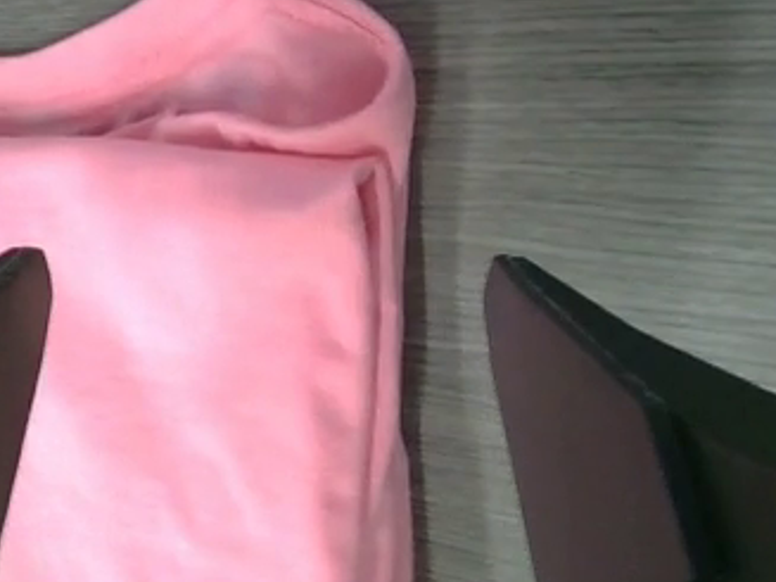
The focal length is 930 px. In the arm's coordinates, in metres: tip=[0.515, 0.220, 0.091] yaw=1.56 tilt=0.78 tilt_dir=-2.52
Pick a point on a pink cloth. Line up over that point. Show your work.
Pink cloth: at (205, 571)
Going straight down, the gripper lands at: (390, 192)
Gap right in the image ≈ -0.036 m
Gap up in the image ≈ -0.096 m
Image right, in the arm's axes = (cos(yaw), sin(yaw)) = (cos(1.56), sin(1.56)) = (0.011, 1.000)
Image up, in the arm's axes = (-sin(yaw), cos(yaw)) = (-1.000, 0.011)
Move = gap right × image right + gap up × image up = -0.036 × (0.011, 1.000) + (-0.096) × (-1.000, 0.011) = (0.096, -0.037) m
Target = tip + move = (0.515, 0.220) + (0.096, -0.037) = (0.611, 0.183) m
Distance to move = √(0.096² + (-0.037)²) = 0.103 m
Lined up to begin with (within 0.02 m)? 0.103 ≥ 0.02, so no
